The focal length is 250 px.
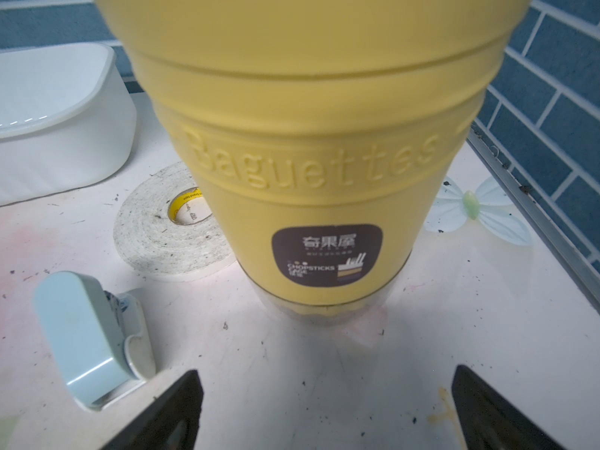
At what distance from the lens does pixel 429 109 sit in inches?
2.16

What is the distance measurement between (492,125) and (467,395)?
0.359 meters

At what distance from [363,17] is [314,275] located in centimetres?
7.8

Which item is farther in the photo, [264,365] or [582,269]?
[582,269]

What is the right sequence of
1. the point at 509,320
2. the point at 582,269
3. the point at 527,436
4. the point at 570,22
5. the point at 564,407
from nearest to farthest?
the point at 527,436
the point at 564,407
the point at 509,320
the point at 582,269
the point at 570,22

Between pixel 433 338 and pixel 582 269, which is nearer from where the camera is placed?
pixel 433 338

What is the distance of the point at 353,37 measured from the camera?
1.70 inches

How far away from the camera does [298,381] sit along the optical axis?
0.146m

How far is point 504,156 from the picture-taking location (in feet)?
0.999

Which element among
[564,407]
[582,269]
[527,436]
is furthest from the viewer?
[582,269]

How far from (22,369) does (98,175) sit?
15.8 centimetres

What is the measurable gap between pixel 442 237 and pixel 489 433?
5.93 inches

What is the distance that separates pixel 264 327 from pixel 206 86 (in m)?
0.144

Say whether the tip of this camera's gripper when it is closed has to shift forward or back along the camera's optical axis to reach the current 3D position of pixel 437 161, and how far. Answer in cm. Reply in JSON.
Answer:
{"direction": "back", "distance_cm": 2.3}

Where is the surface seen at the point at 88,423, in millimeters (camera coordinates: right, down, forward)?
(-116, 102, 146)

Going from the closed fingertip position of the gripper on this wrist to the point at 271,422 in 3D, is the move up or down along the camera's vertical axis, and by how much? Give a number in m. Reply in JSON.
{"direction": "down", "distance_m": 0.047}

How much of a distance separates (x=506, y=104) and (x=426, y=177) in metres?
0.333

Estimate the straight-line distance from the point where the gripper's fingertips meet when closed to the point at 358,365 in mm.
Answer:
66

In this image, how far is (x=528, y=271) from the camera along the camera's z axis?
0.567ft

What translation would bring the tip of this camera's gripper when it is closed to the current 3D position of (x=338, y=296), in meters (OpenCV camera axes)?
(0.010, -0.022, 0.023)

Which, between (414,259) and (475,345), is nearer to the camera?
(475,345)

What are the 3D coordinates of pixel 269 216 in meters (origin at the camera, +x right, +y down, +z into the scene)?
(-0.009, -0.002, 0.078)

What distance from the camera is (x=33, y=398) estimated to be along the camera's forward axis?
6.20 inches

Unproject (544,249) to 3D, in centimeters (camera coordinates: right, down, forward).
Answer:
(19.3, 1.8, 18.3)

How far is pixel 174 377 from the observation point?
15.4 cm

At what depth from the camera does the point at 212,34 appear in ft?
0.152

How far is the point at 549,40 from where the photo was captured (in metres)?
0.238
